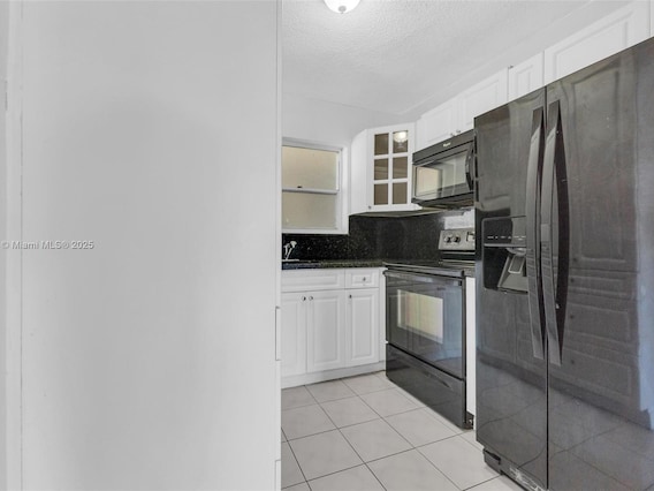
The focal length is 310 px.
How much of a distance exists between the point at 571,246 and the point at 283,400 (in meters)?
1.98

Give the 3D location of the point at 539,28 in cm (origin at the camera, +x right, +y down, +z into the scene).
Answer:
(141, -144, 213)

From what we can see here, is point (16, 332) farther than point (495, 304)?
No

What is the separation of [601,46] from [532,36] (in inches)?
42.6

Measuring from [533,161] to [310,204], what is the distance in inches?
87.1

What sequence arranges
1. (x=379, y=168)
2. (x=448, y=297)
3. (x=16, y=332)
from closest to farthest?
(x=16, y=332), (x=448, y=297), (x=379, y=168)

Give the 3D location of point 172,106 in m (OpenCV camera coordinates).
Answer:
(-0.33, -0.30, 0.65)

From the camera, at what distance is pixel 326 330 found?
8.47 ft

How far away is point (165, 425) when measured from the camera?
65cm

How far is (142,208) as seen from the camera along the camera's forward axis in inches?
24.9

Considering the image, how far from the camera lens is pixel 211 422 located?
2.26 ft

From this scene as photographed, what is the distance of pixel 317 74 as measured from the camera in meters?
2.66

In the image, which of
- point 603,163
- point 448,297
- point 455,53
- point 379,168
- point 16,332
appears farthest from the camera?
point 379,168

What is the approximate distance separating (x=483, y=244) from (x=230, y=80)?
140cm

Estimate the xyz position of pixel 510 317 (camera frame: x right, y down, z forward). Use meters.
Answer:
(0.83, 0.33, 1.44)

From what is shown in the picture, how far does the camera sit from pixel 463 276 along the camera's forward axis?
1892 millimetres

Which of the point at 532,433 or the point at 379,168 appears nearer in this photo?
the point at 532,433

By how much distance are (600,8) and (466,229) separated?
60.0 inches

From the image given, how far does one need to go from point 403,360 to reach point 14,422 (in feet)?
7.45

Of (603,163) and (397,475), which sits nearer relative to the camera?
(603,163)

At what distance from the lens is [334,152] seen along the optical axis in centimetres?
333

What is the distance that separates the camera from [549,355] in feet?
4.21

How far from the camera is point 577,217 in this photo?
1.19 meters
